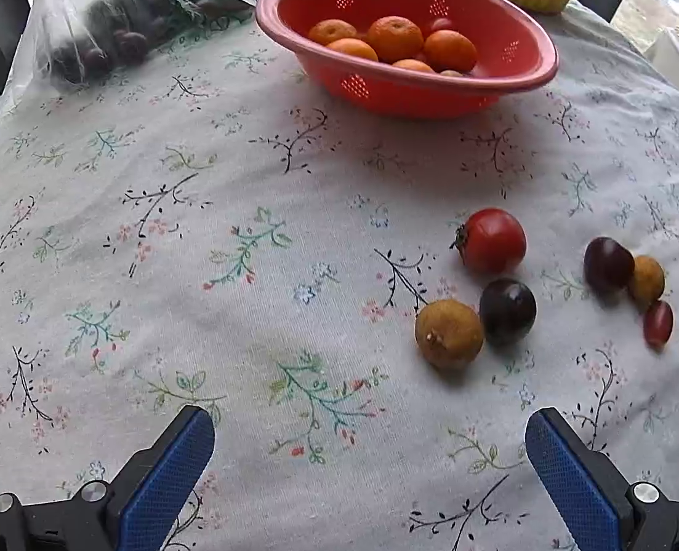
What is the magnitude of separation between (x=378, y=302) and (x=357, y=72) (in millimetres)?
108

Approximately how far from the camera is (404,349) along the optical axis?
0.157 metres

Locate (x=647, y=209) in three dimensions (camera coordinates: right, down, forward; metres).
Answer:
(0.218, -0.053, 0.204)

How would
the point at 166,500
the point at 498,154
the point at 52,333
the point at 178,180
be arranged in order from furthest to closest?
the point at 498,154
the point at 178,180
the point at 52,333
the point at 166,500

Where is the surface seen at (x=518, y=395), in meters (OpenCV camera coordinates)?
(0.079, 0.052, 0.149)

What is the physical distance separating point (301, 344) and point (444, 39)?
220 mm

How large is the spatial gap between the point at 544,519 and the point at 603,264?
13.2cm

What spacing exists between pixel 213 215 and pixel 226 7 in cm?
21.8

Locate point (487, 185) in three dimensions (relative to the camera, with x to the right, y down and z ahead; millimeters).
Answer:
(83, -53, 202)

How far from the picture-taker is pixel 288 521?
12.3 cm

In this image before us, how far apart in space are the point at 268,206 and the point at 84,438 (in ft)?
0.471

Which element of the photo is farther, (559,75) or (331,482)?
(559,75)

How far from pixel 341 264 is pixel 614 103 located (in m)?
0.319

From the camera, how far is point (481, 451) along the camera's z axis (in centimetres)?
13.6

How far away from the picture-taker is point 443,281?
0.173m

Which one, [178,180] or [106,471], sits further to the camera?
[178,180]

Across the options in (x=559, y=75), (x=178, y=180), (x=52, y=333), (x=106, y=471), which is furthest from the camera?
(x=559, y=75)

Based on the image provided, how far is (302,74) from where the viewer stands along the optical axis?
24.0 cm

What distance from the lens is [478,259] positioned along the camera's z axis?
16.2 centimetres

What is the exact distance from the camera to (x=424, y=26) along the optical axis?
0.870 ft

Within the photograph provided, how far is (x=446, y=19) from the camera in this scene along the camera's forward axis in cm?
24.2

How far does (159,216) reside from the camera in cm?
18.2
